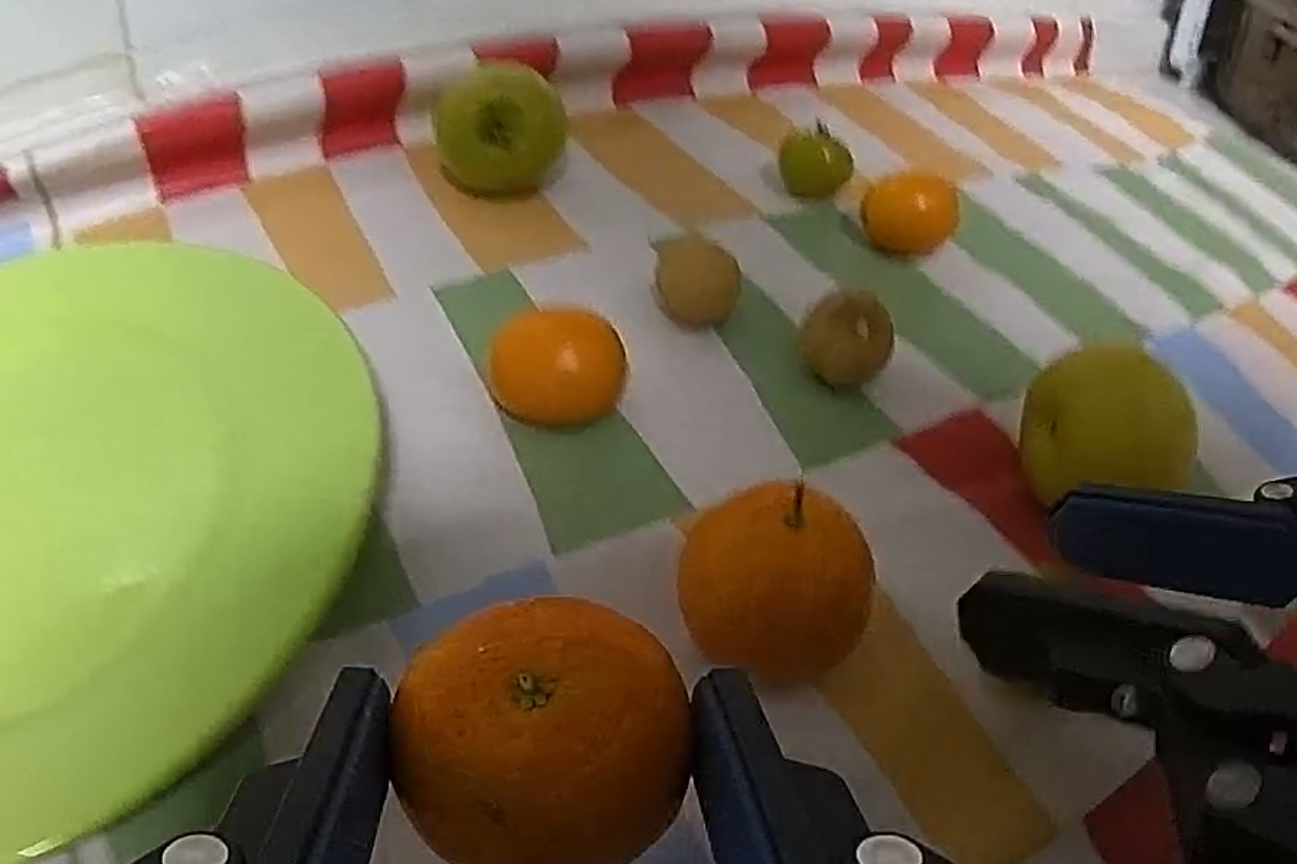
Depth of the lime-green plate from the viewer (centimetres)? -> Roughly 19.0 centimetres.
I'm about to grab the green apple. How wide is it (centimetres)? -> Roughly 4.9 centimetres.
